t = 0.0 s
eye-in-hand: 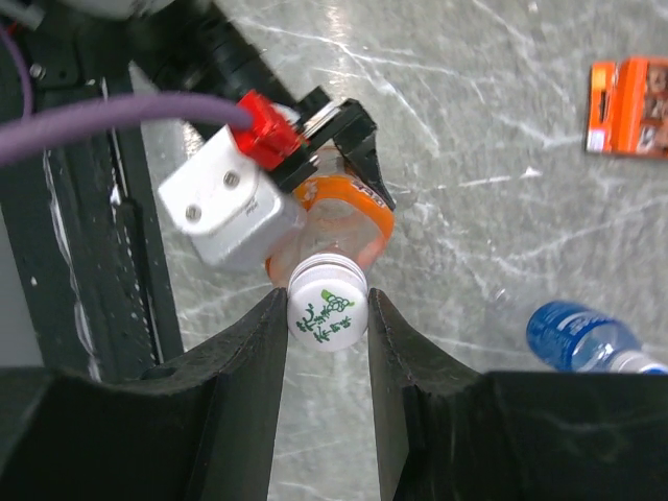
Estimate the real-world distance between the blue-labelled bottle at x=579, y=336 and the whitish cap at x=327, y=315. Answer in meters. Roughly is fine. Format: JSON {"estimate_m": 0.27}
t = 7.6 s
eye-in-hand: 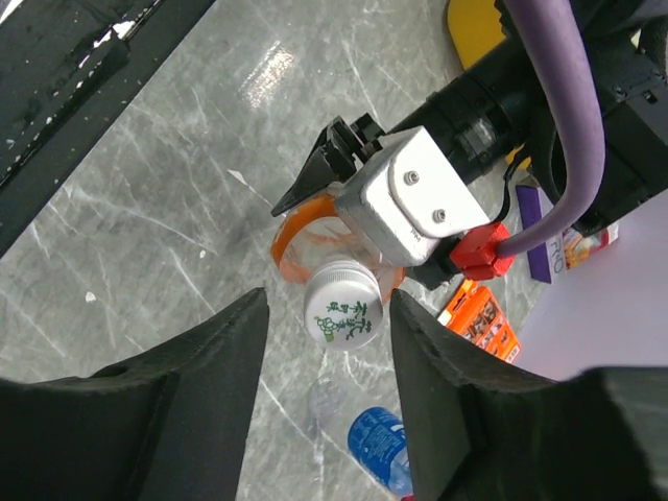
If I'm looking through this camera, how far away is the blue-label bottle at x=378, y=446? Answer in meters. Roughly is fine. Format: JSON {"estimate_m": 0.41}
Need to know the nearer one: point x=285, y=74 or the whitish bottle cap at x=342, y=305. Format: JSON {"estimate": "whitish bottle cap at x=342, y=305"}
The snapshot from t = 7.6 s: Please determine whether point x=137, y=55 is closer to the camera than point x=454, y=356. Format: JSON {"estimate": false}
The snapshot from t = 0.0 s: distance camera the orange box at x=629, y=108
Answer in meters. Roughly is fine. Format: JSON {"estimate_m": 0.44}
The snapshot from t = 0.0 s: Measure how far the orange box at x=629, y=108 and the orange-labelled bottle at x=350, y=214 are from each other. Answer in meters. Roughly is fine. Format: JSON {"estimate_m": 0.42}
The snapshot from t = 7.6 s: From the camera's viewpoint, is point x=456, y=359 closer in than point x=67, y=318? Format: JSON {"estimate": true}
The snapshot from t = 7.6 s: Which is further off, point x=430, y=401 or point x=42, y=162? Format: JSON {"estimate": "point x=42, y=162"}
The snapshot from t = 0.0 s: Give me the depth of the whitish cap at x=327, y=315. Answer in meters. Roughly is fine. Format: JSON {"estimate_m": 0.14}
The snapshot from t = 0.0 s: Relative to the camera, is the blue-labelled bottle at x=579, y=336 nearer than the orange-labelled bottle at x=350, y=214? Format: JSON {"estimate": false}
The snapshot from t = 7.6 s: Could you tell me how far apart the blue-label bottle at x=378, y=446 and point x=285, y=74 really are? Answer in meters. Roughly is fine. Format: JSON {"estimate_m": 0.39}
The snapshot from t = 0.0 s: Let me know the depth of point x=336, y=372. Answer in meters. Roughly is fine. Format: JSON {"estimate_m": 0.48}
